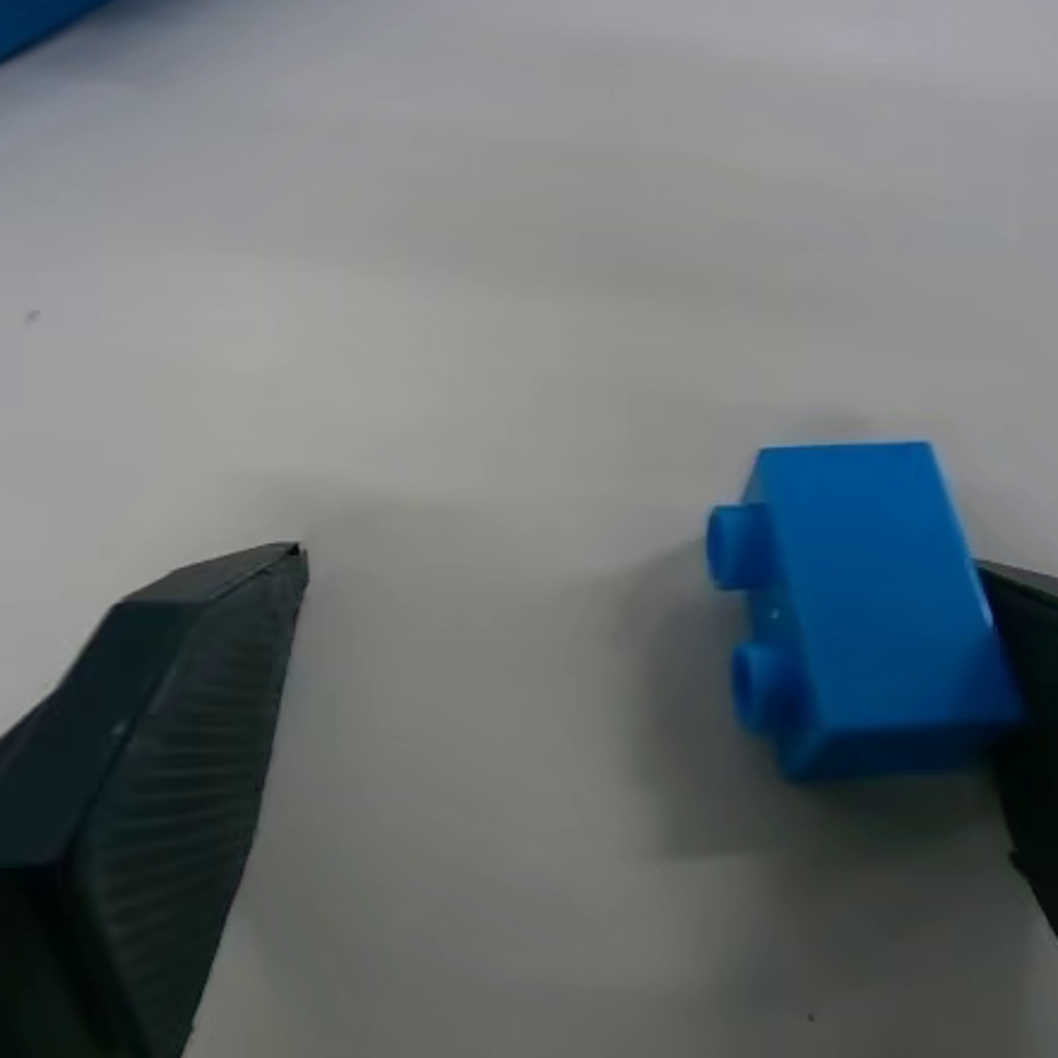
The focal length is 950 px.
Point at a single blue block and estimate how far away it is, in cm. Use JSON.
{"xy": [862, 611], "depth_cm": 8.8}
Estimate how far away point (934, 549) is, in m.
0.09
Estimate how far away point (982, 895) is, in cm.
9.1
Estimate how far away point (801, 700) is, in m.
0.09
